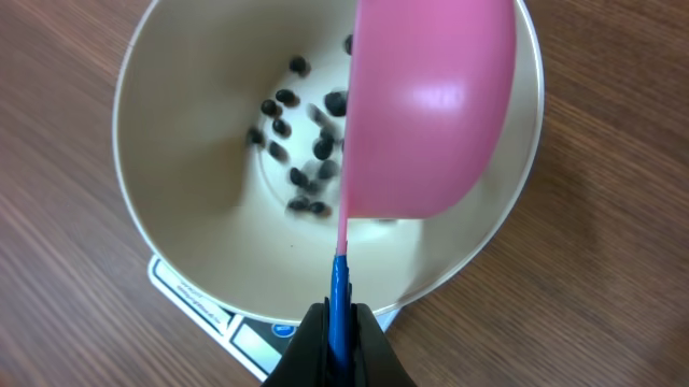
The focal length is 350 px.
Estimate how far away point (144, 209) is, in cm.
14.5
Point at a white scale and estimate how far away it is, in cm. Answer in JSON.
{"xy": [254, 340], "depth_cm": 21.3}
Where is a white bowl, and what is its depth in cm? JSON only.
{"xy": [209, 191], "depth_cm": 18.2}
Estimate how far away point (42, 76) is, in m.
0.30
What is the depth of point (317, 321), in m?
0.08
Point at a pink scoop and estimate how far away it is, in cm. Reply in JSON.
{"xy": [434, 44], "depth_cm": 7.8}
